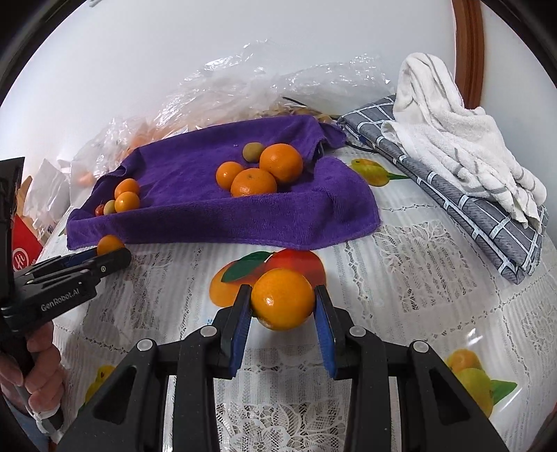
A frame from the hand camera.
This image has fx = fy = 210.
The round orange seen at [282, 296] has a depth from the camera of 0.101 m.
Of pixel [390, 286] and the white towel seen at [452, 138], the camera is closer to pixel [390, 286].
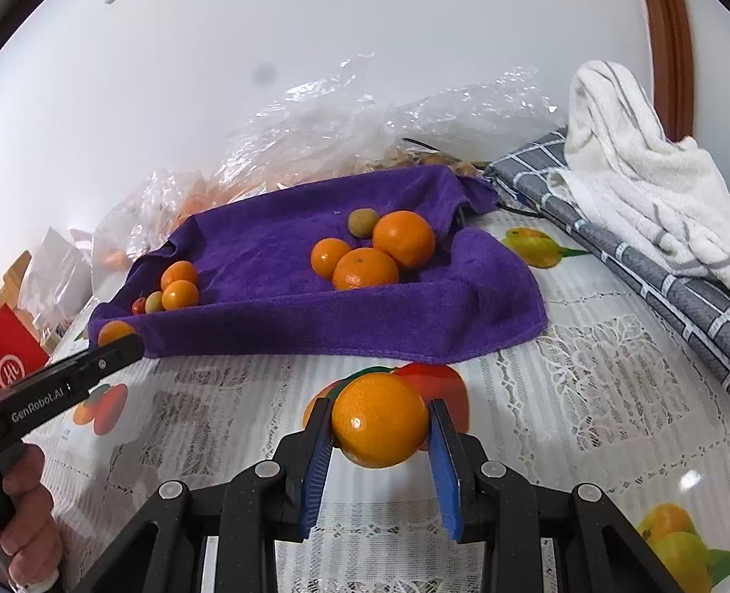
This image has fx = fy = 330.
Pixel [551, 370] has a depth from the camera of 0.144 m.
Of pixel [565, 244] and pixel [367, 169], the camera is closer to pixel [565, 244].
